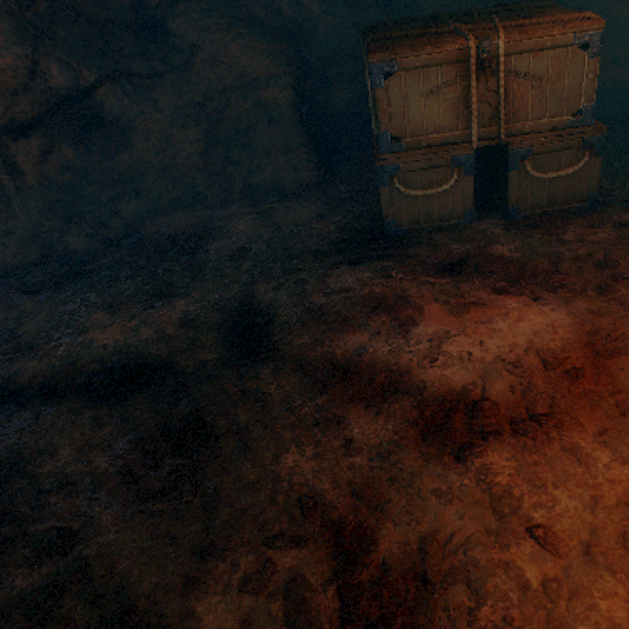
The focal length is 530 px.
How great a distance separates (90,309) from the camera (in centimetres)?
554

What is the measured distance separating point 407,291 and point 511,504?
2.26m

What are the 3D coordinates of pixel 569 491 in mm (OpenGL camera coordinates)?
(1378, -954, -2651)

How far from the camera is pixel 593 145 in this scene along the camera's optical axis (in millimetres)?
5068

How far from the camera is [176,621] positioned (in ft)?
8.18

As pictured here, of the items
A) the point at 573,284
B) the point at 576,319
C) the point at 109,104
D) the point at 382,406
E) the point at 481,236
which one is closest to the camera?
the point at 382,406

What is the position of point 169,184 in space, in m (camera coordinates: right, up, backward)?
(-1.87, 1.69, -7.61)

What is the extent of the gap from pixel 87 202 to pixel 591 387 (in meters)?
6.63

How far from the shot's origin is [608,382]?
3.35 meters

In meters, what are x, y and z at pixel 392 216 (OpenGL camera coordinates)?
(0.85, 1.01, -5.66)

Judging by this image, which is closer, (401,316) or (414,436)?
(414,436)

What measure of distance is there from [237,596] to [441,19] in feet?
19.3

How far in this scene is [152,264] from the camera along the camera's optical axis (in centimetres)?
640

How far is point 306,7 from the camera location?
8.28 metres

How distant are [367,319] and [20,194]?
16.5 ft

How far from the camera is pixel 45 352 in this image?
4.93m

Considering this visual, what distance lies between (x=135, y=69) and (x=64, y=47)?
89 centimetres

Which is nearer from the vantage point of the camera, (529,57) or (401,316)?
(401,316)

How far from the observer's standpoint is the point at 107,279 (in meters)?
6.11

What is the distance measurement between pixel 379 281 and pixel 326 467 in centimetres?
197

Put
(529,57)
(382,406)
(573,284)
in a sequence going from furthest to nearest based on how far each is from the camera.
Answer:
(529,57), (573,284), (382,406)

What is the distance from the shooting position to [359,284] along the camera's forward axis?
15.7 ft

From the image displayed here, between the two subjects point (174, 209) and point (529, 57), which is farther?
point (174, 209)
